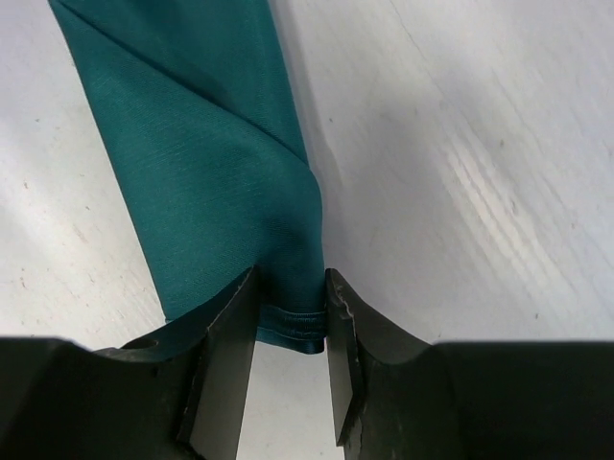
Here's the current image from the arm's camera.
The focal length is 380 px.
The distance from the camera to the point at <143, 99> is 6.0 inches.
The range from the camera to the point at <60, 89> is 6.6 inches.
Measured from the camera, the point at <300, 39> is 5.4 inches away.
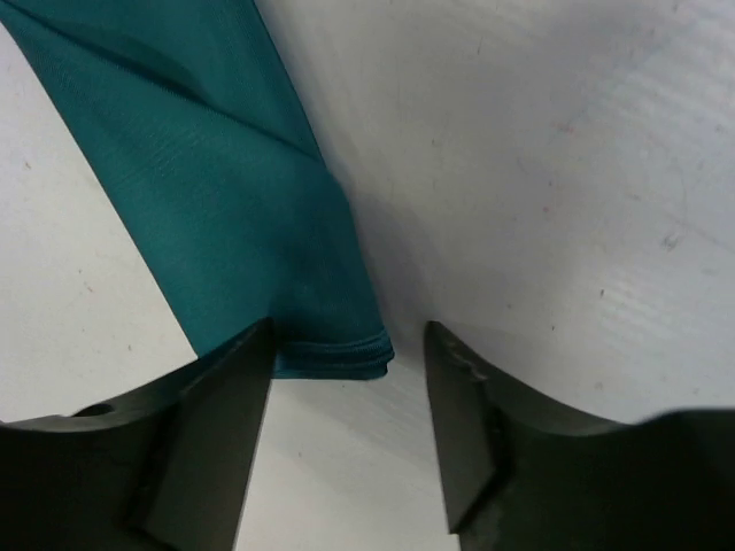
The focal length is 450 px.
The distance from the camera to the point at <436, 80> is 4.6 inches.
The range from the camera to the point at <258, 253> is 5.7 inches.
Measured from the camera, the point at <100, 273> is 7.8 inches away.
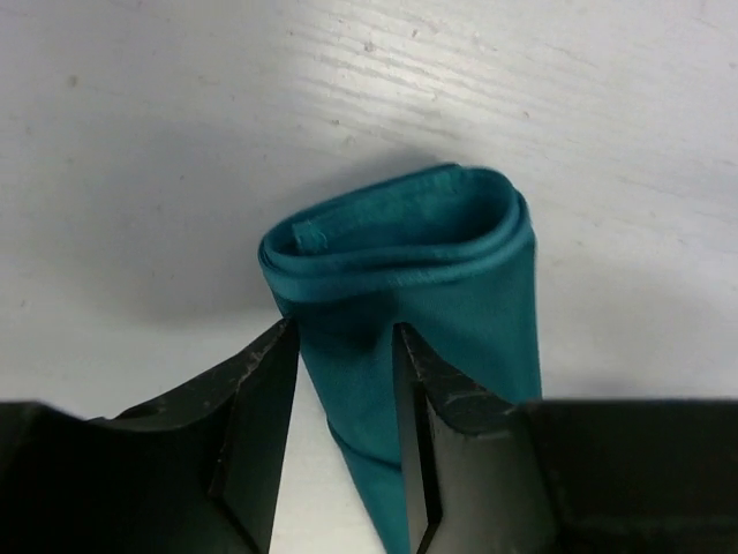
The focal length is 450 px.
The distance from the camera to the point at <349, 64> is 5.1 inches.
The range from the camera to the point at <221, 156> is 5.3 inches.
Measured from the camera, the point at <446, 184> is 5.8 inches away.
